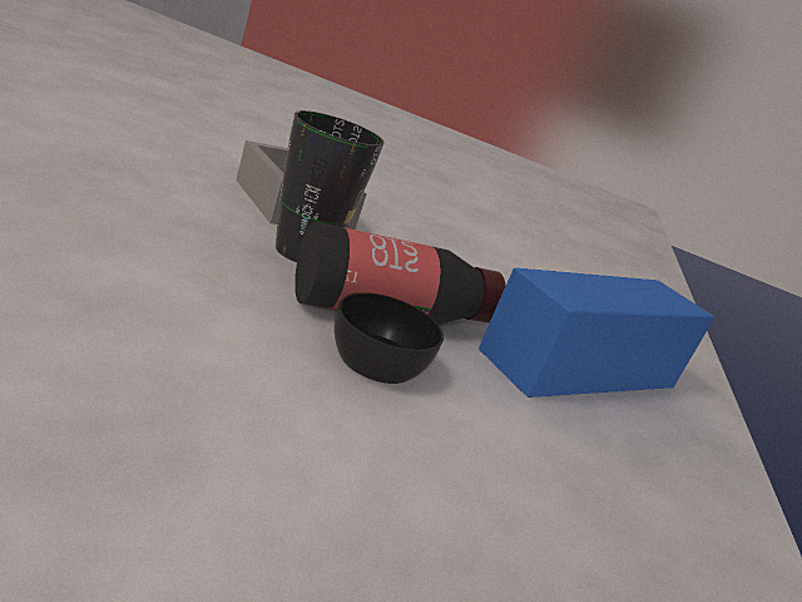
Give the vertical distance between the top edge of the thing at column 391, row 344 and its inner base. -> 2.0 cm.
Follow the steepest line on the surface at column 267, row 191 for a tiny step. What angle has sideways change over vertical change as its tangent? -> 0 deg.
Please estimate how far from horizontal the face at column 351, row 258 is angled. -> 50 deg.
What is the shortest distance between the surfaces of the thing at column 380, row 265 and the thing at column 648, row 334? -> 0.7 cm.
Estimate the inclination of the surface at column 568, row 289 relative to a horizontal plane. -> 0 deg.
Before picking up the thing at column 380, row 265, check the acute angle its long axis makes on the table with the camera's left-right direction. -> 17 deg.
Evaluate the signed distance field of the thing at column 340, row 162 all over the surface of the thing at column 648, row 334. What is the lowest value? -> 9.7 cm.
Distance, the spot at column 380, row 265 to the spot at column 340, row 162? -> 6.4 cm.
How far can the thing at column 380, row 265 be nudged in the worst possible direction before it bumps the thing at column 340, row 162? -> 2.0 cm.
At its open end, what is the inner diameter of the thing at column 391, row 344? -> 4.9 cm.
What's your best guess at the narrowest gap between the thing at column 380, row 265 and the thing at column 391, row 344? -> 0.4 cm.
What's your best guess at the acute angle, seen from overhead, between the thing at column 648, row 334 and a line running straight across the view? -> 31 deg.
